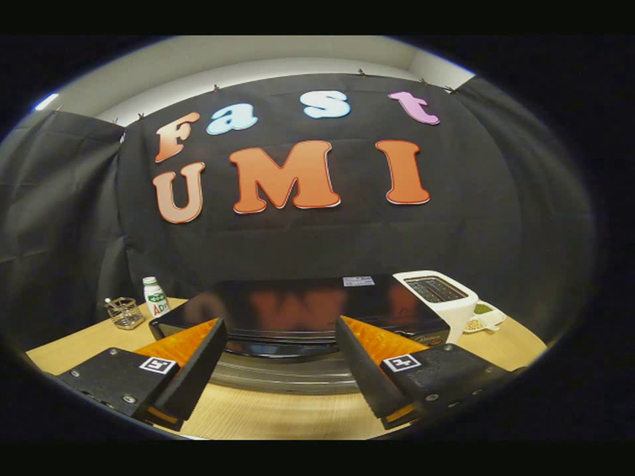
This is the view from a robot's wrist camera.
Where along the depth axis is the point at 347,116, counting from the camera?
62.8 cm
Where along the depth axis is the toaster oven at 302,314, counting from the camera?
25.9 cm
Where along the depth axis is the point at 227,139, counting from the camera?
65.8 cm
Where along the depth axis is the point at 401,377, counting from the camera?
6.0 cm
Where along the depth axis is the point at 153,153, counting from the camera?
68.0 cm
Where along the depth axis is the point at 292,173, counting from the camera?
67.3 cm
how far the point at 347,116 from the toaster oven at 302,314
71.7 cm
